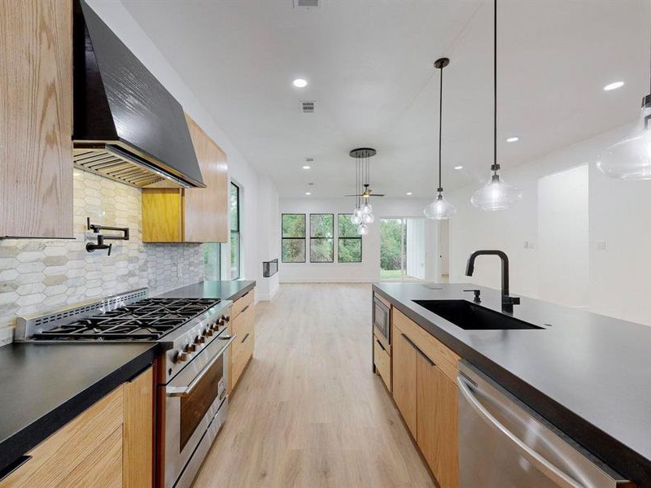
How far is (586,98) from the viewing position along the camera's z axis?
336 centimetres

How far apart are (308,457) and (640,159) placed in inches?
89.7

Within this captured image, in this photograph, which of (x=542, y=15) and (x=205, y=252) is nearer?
(x=542, y=15)

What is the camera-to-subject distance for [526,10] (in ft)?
6.78

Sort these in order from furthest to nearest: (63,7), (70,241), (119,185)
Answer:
(119,185), (70,241), (63,7)

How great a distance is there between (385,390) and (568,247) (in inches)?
222

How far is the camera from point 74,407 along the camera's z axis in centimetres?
84

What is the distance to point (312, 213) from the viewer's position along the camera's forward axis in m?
9.87

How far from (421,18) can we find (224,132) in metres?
2.88

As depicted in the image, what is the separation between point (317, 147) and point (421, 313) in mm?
3667

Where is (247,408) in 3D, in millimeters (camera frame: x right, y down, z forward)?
(-641, 1349, 2459)

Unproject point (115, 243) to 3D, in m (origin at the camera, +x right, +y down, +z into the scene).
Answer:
(-1.41, 0.00, 2.00)

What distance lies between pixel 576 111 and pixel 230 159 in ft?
14.8

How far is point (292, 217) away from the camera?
388 inches

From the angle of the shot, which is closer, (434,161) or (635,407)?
(635,407)

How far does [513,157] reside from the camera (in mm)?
5725

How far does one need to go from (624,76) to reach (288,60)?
316 cm

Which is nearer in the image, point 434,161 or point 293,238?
point 434,161

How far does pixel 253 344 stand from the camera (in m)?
3.44

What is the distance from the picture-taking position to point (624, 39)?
7.87 feet

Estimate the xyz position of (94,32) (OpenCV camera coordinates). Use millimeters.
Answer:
(-994, -913, 1272)

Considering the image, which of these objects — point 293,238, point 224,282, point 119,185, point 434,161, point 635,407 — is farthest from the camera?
point 293,238

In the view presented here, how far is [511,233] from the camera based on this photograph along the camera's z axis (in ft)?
21.3
